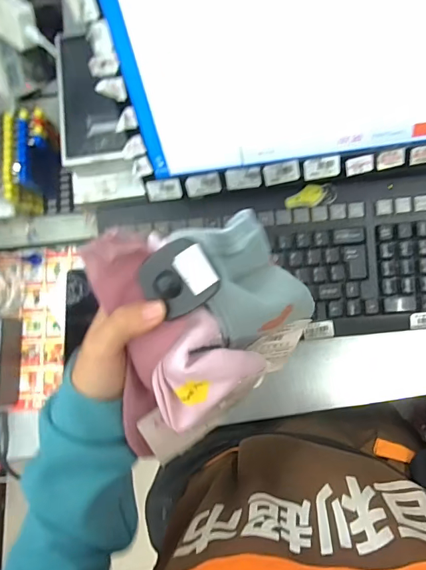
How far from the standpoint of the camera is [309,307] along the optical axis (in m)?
0.320

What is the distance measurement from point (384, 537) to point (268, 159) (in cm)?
32.0

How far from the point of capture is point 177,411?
280 mm

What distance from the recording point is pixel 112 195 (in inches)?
18.21

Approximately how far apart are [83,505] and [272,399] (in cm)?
32.9

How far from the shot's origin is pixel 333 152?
382 millimetres

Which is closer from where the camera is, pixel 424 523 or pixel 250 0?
pixel 424 523

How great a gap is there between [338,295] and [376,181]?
12.7 centimetres

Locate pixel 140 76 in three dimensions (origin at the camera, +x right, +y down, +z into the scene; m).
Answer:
(-0.057, -0.168, 0.353)

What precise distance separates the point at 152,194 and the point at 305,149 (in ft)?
0.500

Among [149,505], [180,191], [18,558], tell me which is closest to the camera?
[18,558]

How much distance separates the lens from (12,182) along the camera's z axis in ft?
1.880

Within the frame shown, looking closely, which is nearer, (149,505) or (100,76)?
(100,76)

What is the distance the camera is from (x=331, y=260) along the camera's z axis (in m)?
0.435

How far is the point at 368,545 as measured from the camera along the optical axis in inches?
10.55

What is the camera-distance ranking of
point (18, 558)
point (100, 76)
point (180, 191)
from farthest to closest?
1. point (180, 191)
2. point (100, 76)
3. point (18, 558)

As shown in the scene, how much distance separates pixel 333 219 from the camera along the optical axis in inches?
17.18

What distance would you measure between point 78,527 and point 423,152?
41.8cm

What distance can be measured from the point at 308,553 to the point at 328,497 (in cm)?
6.0

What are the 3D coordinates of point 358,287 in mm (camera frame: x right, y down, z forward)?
(156, 3, 431)

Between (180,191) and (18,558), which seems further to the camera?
(180,191)

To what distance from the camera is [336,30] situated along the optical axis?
364mm

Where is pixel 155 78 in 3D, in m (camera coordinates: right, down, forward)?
(-0.046, -0.168, 0.357)
